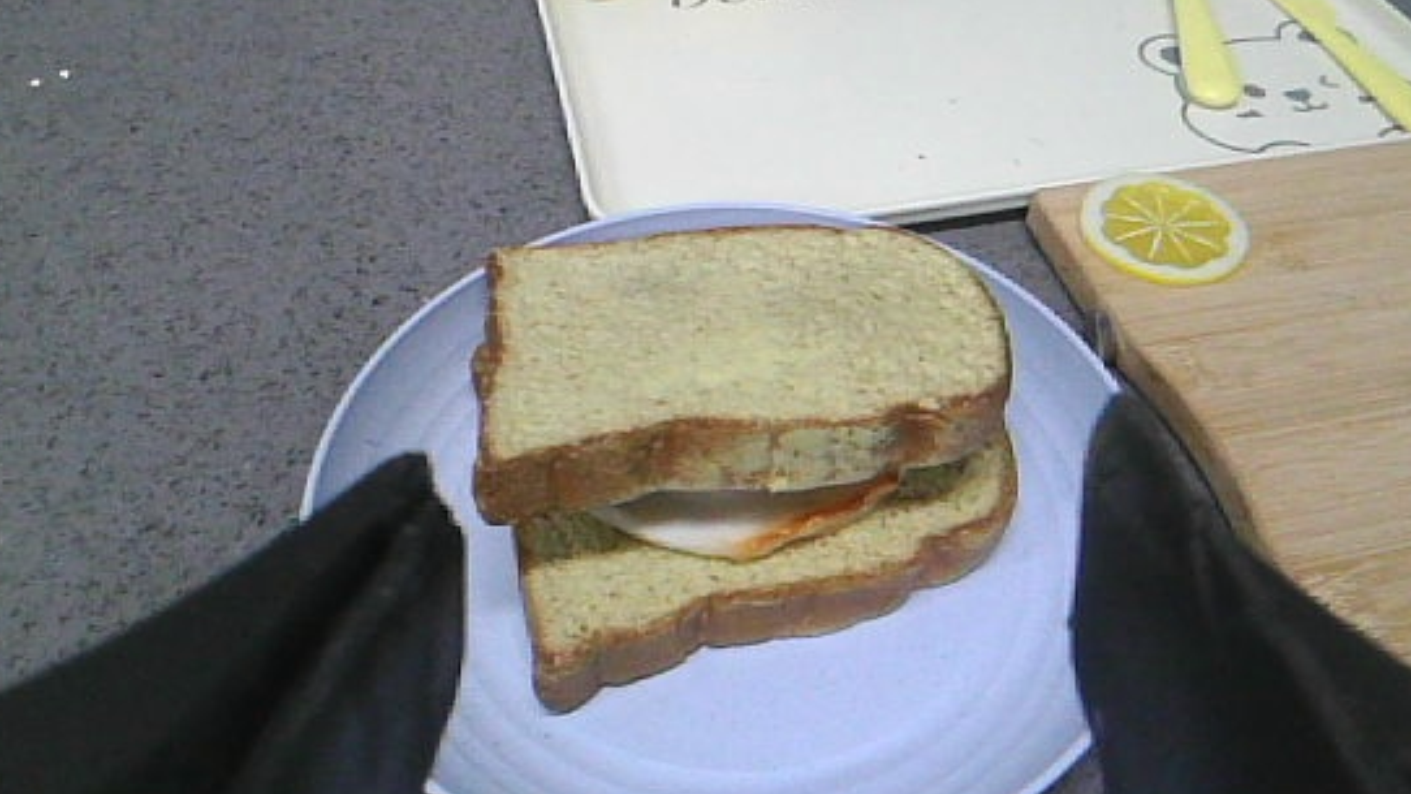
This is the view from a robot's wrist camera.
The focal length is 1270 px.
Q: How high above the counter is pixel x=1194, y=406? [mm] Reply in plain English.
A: It's 16 millimetres up.
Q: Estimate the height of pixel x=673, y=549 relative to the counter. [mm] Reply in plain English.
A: Its height is 25 millimetres.
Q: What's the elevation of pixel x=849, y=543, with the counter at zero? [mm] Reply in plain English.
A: Its height is 23 millimetres.
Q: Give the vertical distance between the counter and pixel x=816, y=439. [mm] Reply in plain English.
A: It's 63 millimetres up.
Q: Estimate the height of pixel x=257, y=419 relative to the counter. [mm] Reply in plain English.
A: Its height is 0 millimetres.
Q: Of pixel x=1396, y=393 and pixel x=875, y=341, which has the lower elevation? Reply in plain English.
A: Pixel x=1396, y=393 is lower.
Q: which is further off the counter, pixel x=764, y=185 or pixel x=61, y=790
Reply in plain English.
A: It's pixel x=61, y=790.
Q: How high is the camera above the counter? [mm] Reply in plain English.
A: The camera is at 292 millimetres.
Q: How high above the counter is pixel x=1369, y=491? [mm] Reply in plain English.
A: It's 16 millimetres up.
